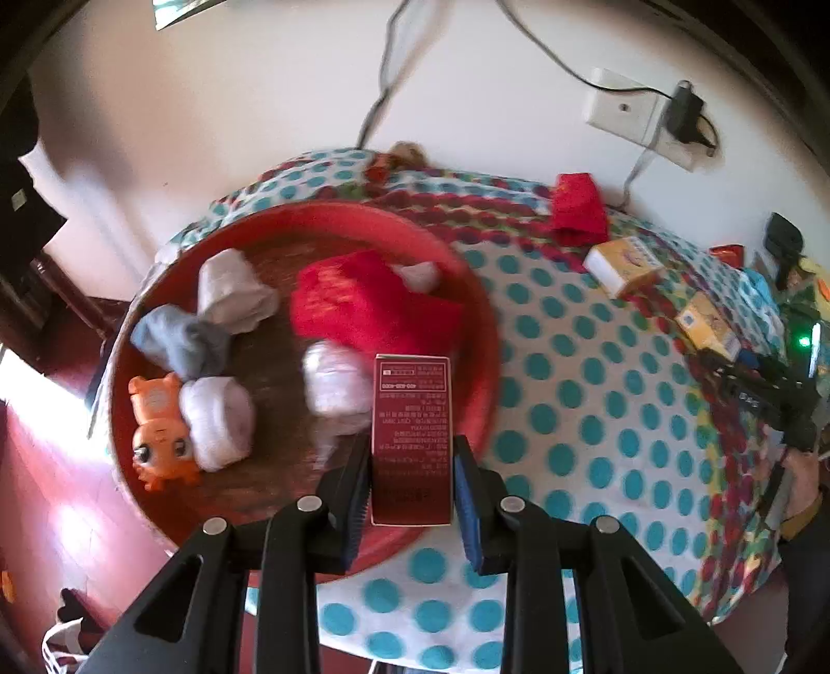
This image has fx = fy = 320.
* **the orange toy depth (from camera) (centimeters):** 15.7
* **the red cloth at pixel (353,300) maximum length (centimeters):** 10.1
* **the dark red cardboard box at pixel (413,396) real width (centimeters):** 2.6
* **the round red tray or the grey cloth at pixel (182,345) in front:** grey cloth
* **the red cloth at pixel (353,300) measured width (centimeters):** 4.8
